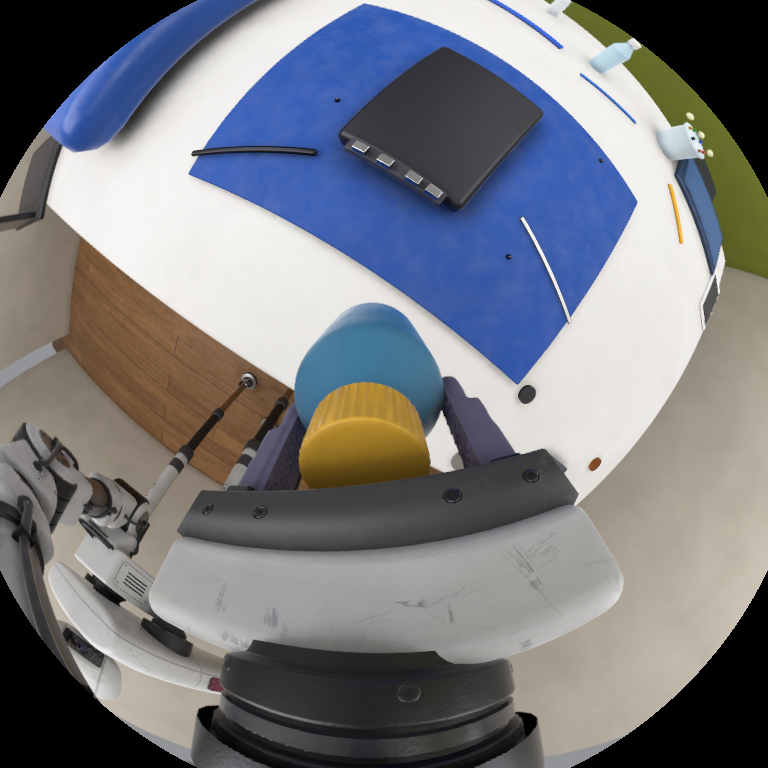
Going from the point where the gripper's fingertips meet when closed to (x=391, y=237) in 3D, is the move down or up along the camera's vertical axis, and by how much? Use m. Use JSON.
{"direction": "up", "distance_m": 0.232}

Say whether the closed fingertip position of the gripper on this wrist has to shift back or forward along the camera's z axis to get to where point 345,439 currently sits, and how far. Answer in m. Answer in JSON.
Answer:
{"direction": "back", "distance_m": 0.075}

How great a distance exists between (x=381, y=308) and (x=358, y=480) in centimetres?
12.0

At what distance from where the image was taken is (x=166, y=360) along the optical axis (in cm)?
117.9

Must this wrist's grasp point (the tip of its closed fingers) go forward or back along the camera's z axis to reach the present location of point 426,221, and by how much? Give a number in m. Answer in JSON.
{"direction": "forward", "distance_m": 0.180}

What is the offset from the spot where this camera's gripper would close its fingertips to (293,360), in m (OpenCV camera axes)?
(-0.154, -0.053, 0.283)

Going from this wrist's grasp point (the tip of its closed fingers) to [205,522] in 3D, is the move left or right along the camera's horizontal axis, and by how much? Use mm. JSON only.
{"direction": "left", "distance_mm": 45}

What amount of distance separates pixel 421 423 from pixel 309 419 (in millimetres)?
50

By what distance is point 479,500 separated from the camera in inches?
2.05

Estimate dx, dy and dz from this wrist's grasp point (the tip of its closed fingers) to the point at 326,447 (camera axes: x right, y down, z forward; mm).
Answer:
(-12, 8, -73)

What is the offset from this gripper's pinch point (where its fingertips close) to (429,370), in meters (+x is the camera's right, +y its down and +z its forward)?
(0.027, -0.018, -0.035)

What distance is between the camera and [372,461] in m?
0.08

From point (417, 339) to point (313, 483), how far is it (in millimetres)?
80

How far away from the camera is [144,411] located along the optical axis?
133.2 centimetres

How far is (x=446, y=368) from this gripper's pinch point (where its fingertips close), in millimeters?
320

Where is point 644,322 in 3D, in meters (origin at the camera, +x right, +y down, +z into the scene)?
(0.661, -0.156, 0.399)

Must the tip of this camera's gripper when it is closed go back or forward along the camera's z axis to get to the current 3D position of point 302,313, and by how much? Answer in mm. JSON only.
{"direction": "forward", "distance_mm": 248}

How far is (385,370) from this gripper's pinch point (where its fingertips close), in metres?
0.05

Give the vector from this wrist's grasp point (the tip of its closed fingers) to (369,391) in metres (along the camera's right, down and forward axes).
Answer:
(0.001, -0.009, -0.060)

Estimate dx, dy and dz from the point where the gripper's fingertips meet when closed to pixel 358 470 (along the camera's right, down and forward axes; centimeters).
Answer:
(-0.2, 1.7, -6.9)
